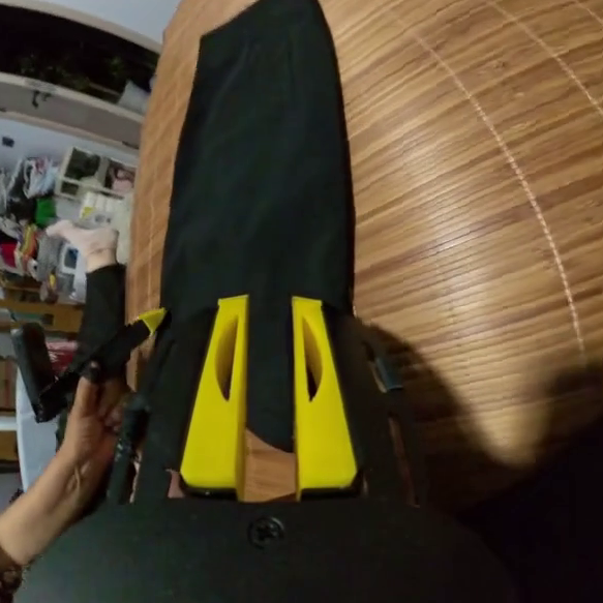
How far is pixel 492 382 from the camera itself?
147 millimetres

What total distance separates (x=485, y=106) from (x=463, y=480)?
0.812ft

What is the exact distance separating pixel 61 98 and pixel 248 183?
2062 mm

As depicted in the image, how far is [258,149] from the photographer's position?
296 millimetres

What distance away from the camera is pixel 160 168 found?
526 millimetres

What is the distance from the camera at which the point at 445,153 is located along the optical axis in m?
0.176

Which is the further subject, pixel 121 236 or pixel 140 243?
pixel 121 236

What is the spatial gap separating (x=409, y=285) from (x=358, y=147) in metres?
0.125

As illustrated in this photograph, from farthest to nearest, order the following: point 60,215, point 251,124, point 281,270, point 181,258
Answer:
1. point 60,215
2. point 181,258
3. point 251,124
4. point 281,270

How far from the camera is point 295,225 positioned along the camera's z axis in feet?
0.822

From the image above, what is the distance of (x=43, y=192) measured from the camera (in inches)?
76.41

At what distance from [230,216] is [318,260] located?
0.138 metres

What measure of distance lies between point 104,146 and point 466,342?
324.7 centimetres

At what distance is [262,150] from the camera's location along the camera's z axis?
29.1cm

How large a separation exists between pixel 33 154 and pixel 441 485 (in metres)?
3.570

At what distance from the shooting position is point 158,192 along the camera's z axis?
20.12 inches

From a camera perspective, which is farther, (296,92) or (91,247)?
(91,247)

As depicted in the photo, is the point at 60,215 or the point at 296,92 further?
the point at 60,215

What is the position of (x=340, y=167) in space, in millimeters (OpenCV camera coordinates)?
(34, -111, 226)

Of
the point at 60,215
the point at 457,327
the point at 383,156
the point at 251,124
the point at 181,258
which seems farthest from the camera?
the point at 60,215

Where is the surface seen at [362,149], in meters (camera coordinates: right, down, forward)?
(0.052, -0.125, 0.220)

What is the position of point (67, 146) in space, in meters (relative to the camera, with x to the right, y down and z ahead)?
(-2.219, -1.551, 1.999)

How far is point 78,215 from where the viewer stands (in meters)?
2.229
